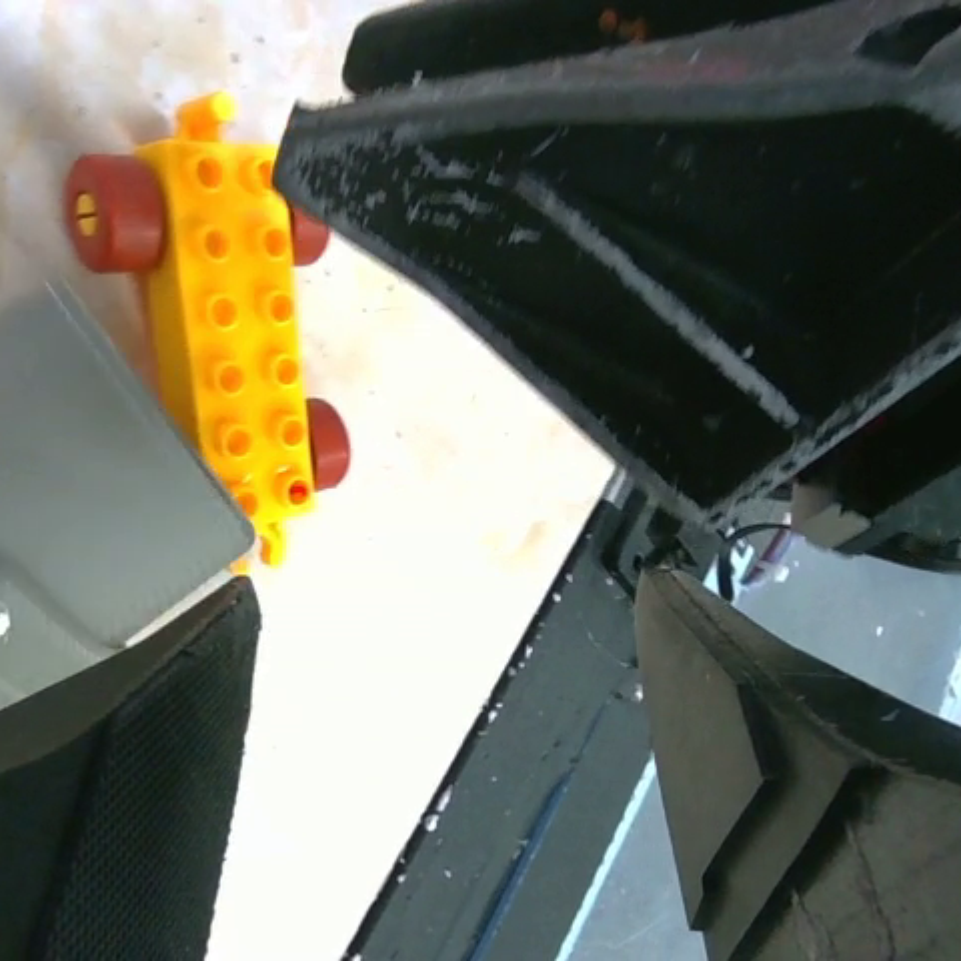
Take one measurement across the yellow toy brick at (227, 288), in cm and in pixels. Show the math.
Actual size ≈ 9.8 cm
Endpoints: (146, 144), (337, 482)
Apparent size = √((337 - 146)² + (482 - 144)²) = 388 px
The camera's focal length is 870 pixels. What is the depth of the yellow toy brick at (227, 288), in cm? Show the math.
Depth = focal length · actual size / apparent size = 870 · 9.8 / 388 = 22.0 cm
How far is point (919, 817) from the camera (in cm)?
6.2
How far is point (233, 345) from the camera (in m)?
0.213
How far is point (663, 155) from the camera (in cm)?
9.9
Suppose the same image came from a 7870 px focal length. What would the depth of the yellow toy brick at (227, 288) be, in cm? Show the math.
Depth = focal length · actual size / apparent size = 7870 · 9.8 / 388 = 198.8 cm
